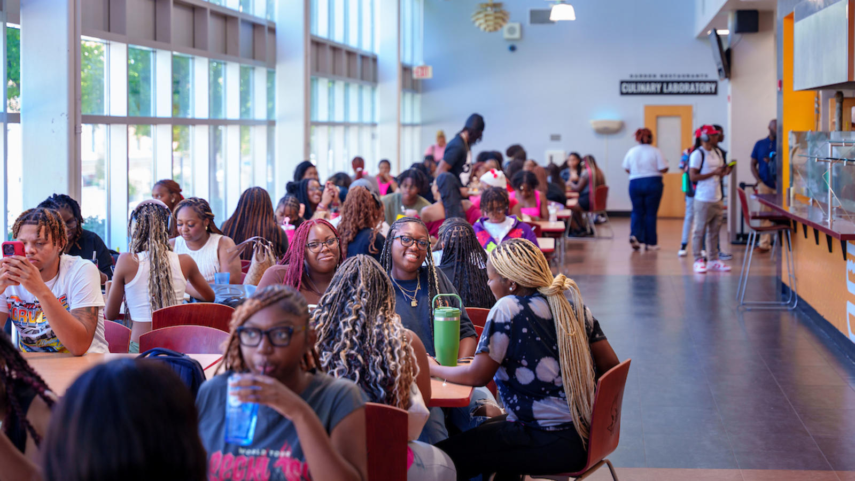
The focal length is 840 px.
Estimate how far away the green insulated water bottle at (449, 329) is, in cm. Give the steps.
Edge pixels: (447, 293), (447, 365)
Real span ≈ 26.6 cm
Apparent span = 365 - 293 = 72 px
Distance = focal length × real span / apparent span = 840 × 26.6 / 72 = 310.3 cm
